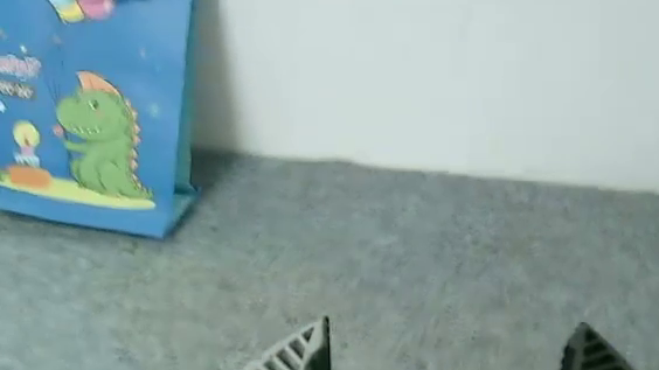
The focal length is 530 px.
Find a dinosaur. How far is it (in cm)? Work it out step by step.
Location: (97, 113)
Endpoints: (86, 72), (111, 194)
Size in the image = sqrt((111 - 86)^2 + (194 - 72)^2) = 125 px
Physical size: about 10.5 cm
Distance = focal length * physical size / size in the image = 530 * 10.5 / 125 = 44.5 cm
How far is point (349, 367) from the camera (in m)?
0.384
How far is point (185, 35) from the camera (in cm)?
44.1
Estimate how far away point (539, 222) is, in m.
0.510
